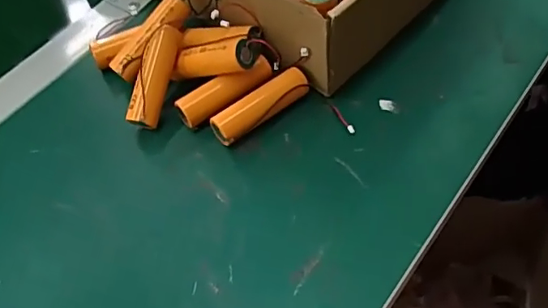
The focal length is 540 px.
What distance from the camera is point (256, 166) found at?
1.166 ft

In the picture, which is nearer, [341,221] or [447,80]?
[341,221]

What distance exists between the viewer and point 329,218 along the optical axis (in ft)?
1.078

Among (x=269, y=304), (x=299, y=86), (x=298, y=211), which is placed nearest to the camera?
(x=269, y=304)

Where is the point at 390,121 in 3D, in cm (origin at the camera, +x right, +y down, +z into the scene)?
(8.0, -2.3, 36.9)

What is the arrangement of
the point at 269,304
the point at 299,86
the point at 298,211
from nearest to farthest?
the point at 269,304 < the point at 298,211 < the point at 299,86

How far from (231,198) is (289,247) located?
50 mm

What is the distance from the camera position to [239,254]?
320 mm

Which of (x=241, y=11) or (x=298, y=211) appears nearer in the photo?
(x=298, y=211)

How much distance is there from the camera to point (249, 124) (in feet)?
1.175

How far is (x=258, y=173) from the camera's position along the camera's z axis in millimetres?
352

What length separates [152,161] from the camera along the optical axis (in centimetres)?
36.9

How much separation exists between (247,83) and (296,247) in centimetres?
12.5

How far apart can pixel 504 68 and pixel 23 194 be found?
0.346m

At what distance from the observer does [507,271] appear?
82.1 centimetres

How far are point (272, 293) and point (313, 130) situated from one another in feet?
0.382

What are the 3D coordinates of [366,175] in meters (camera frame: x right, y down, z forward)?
(0.059, 0.014, 0.344)

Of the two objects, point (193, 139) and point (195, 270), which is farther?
point (193, 139)

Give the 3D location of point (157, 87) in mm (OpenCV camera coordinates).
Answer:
(-81, -46, 373)

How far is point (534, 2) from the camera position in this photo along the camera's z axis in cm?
46.2

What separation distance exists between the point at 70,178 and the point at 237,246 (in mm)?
129

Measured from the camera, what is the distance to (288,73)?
1.237ft
